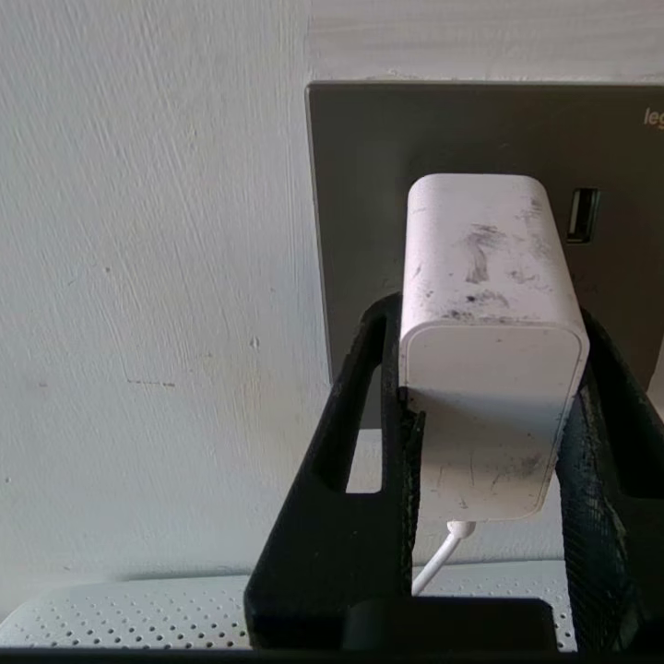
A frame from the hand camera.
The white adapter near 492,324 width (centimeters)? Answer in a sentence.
A gripper closing on the white adapter near 492,324 needs an opening of about 2.9 centimeters.

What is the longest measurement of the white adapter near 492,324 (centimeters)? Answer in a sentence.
The longest side of the white adapter near 492,324 is approximately 6.8 centimeters.

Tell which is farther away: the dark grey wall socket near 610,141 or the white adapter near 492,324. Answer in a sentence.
Of the dark grey wall socket near 610,141 and the white adapter near 492,324, the one sitting further away is the dark grey wall socket.

